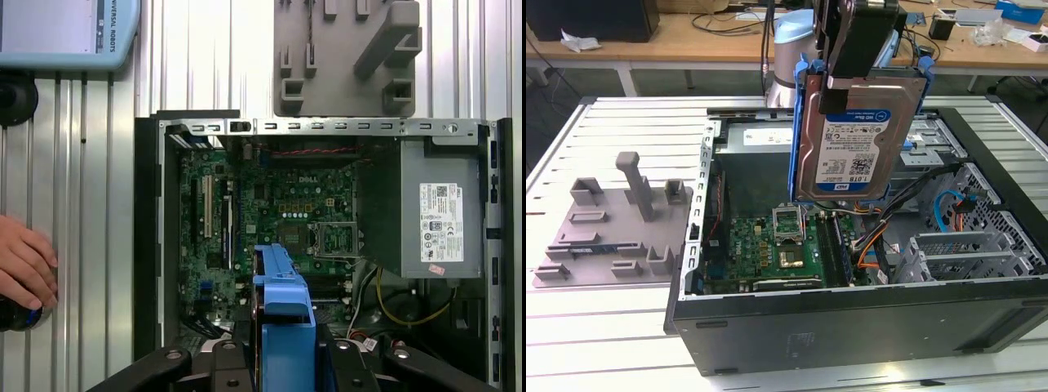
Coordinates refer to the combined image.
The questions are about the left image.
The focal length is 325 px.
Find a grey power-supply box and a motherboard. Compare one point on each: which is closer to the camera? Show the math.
Grey power-supply box: pixel (436, 212), depth ≈ 31.8 cm
Motherboard: pixel (269, 205), depth ≈ 45.9 cm
Depths: 31.8 < 45.9
Answer: grey power-supply box
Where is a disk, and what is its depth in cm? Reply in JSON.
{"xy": [285, 310], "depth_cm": 12.9}
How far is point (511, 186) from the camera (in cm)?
30.6
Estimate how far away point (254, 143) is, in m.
0.429
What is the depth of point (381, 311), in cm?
45.9
